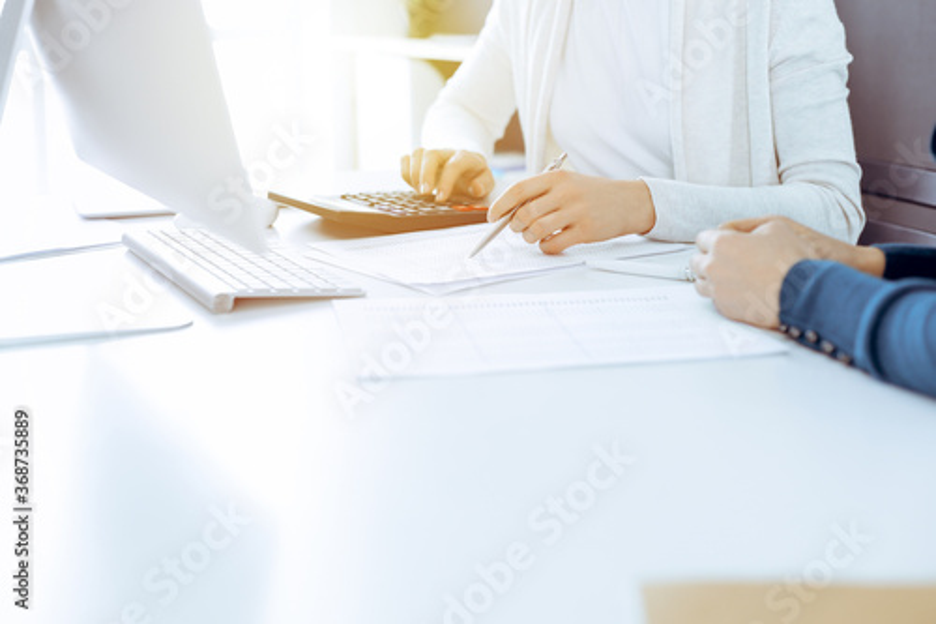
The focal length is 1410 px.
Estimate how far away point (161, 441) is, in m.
0.800
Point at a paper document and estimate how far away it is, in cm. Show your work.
Location: (541, 330)
Opposite edges: (347, 338), (774, 338)
Apparent span = 774 - 347 = 427 px
True span ≈ 28.7 cm
Depth = focal length * true span / apparent span = 1410 * 28.7 / 427 = 94.8 cm
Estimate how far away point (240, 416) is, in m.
0.829
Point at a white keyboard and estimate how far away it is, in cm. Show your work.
Location: (233, 268)
Opposite edges: (124, 244), (364, 293)
Apparent span = sqrt((364 - 124)^2 + (293 - 244)^2) = 245 px
True span ≈ 18.7 cm
Depth = focal length * true span / apparent span = 1410 * 18.7 / 245 = 107.6 cm
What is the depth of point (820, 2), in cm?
132.4
